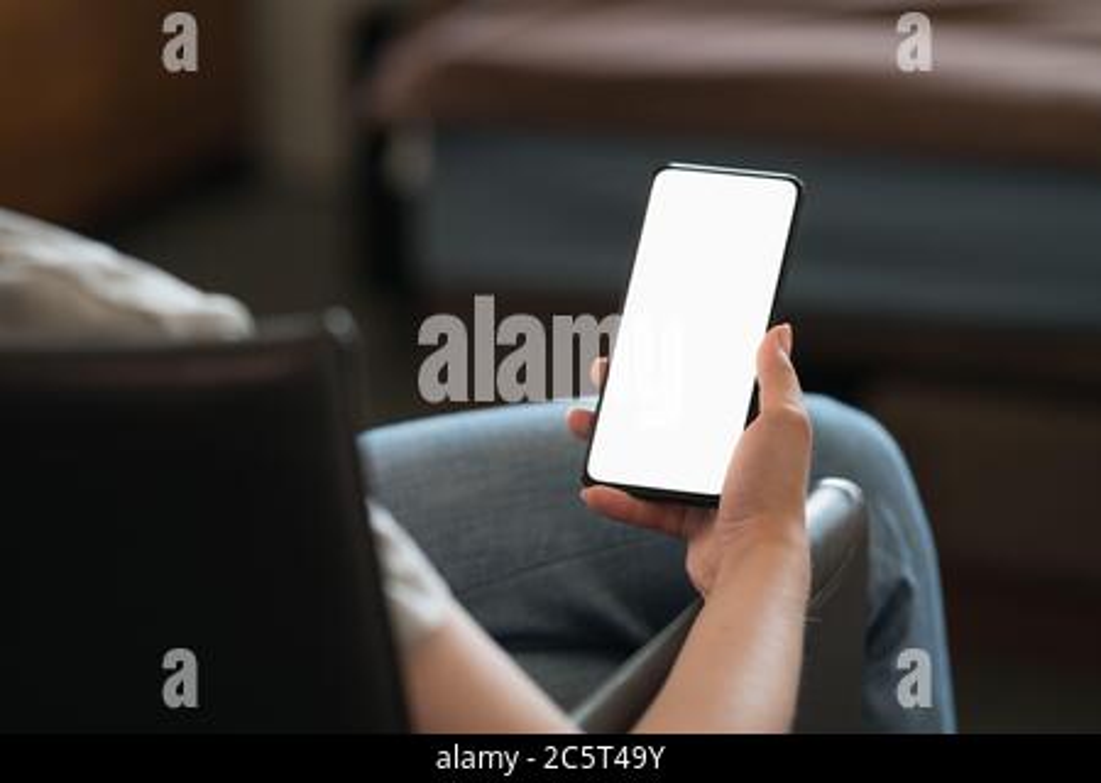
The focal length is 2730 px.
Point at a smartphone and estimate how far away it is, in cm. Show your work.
Position in the image: (693, 331)
Opposite edges: (647, 495), (737, 170)
Apparent size = √((737 − 647)² + (495 − 170)²) = 337 px
Actual size ≈ 15.0 cm
Distance = focal length × actual size / apparent size = 2730 × 15.0 / 337 = 121.5 cm
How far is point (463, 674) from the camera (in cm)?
97.1
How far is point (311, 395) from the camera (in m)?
0.859
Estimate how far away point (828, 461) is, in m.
1.327
